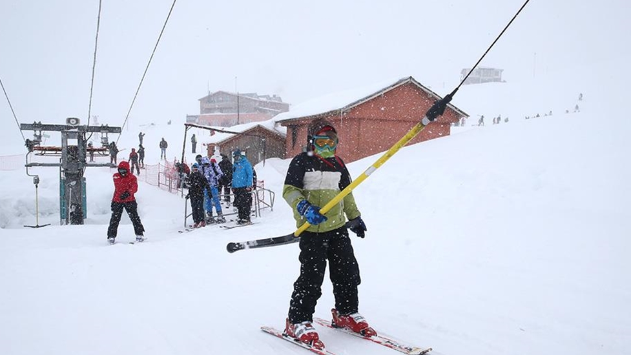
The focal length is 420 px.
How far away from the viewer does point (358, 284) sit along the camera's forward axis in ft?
11.9

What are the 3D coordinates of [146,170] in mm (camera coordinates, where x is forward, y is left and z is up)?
(28579, 11488, 456)

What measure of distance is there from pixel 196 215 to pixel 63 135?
6132 mm

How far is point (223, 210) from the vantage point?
14878 millimetres

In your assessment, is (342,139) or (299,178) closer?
(299,178)

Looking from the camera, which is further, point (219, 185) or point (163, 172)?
point (163, 172)

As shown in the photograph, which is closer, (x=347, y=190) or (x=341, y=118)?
(x=347, y=190)

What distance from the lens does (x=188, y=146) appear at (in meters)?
44.5

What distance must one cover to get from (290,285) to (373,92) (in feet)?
57.4

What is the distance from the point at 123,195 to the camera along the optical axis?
920cm

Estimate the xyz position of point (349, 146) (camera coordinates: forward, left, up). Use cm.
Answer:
(2130, -174, 156)

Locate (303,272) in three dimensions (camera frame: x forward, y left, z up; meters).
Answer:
(3.49, 0.10, -0.80)

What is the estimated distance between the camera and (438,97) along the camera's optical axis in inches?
897

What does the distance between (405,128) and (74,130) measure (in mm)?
15578

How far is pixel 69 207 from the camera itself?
1441 cm

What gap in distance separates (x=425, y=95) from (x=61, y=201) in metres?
18.1

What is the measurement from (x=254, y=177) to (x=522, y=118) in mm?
45234

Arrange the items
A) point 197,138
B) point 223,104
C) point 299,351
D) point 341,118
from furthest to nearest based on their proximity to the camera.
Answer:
point 223,104 > point 197,138 > point 341,118 > point 299,351

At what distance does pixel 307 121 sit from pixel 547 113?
37669 mm

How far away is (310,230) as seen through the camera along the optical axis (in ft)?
11.5

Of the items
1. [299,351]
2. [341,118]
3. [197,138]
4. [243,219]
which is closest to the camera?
[299,351]

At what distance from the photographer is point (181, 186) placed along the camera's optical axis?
20161 millimetres

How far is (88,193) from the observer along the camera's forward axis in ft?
67.2
